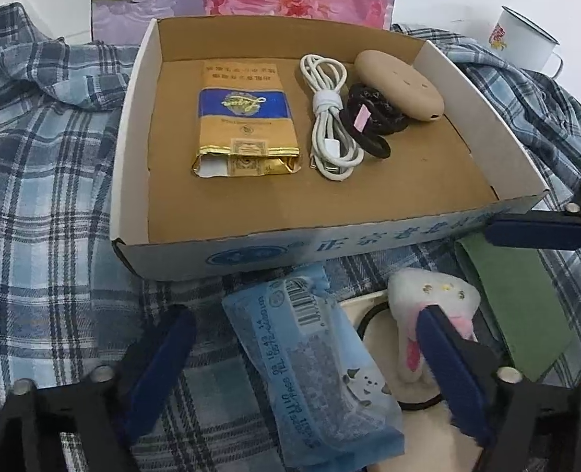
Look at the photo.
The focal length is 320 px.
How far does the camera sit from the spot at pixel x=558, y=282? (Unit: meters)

about 0.165 meters

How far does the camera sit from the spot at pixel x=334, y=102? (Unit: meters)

about 0.188 meters

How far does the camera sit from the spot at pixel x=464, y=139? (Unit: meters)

about 0.221 meters

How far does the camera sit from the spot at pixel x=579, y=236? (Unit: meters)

about 0.107 meters

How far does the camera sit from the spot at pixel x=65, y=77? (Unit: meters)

about 0.157 meters

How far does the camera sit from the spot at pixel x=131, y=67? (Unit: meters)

about 0.194 meters

